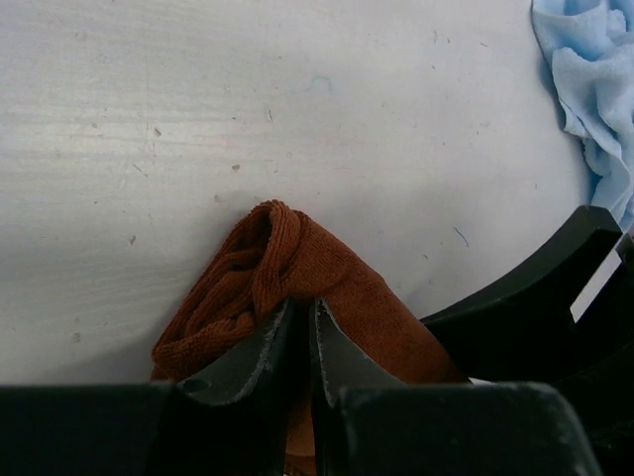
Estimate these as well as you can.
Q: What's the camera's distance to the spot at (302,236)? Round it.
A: approximately 15 cm
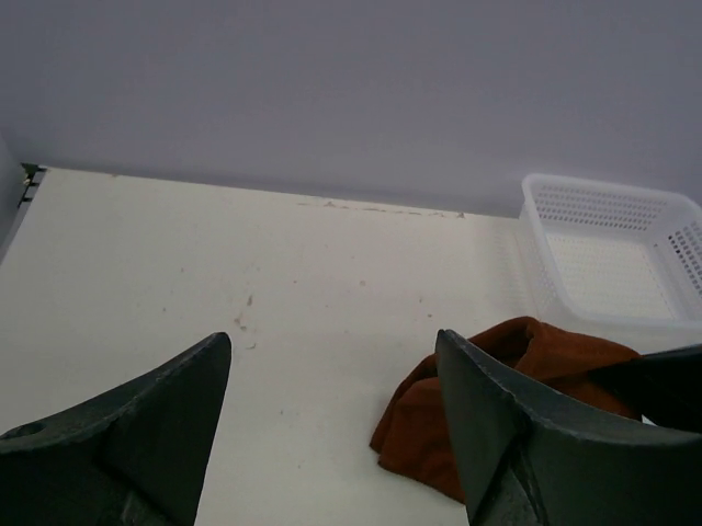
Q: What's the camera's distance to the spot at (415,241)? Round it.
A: approximately 69 cm
